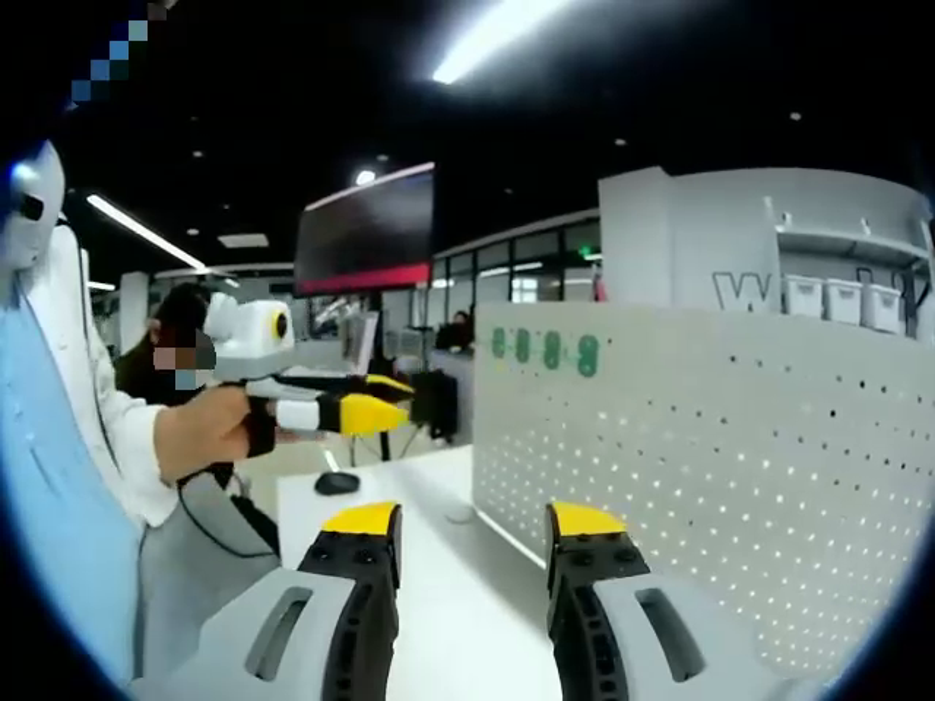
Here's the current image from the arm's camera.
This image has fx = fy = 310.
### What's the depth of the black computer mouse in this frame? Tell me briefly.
Somewhere near 0.532 m.

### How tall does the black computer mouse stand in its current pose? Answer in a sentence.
I'd say 0.035 m.

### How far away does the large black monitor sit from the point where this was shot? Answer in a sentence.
That's 0.774 m.

